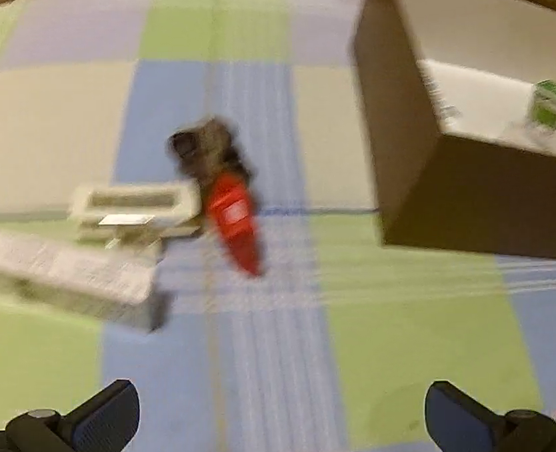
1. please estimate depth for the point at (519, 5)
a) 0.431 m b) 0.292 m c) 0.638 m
a)
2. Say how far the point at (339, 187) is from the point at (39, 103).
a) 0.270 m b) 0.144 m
a)
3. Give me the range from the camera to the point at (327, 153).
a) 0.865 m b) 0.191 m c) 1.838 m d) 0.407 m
d)
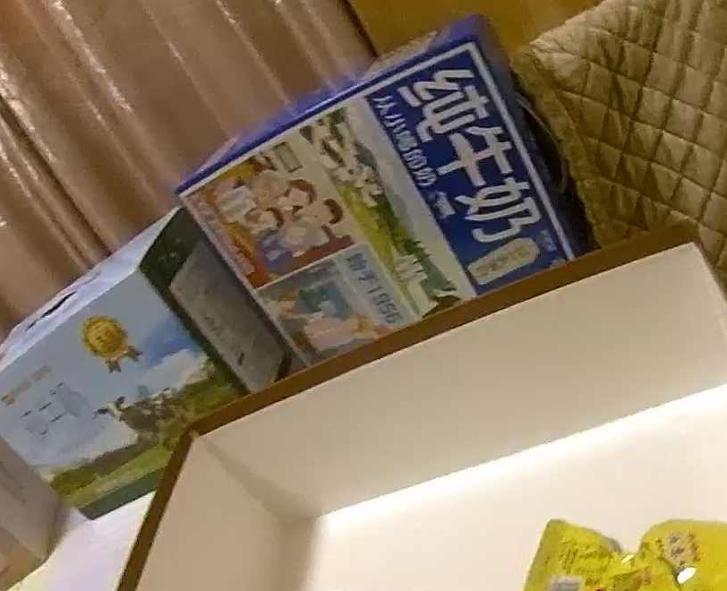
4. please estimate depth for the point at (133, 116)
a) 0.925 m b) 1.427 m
b)
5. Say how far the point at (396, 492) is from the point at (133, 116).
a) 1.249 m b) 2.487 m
a)
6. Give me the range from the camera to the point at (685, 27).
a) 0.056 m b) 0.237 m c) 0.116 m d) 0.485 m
d)
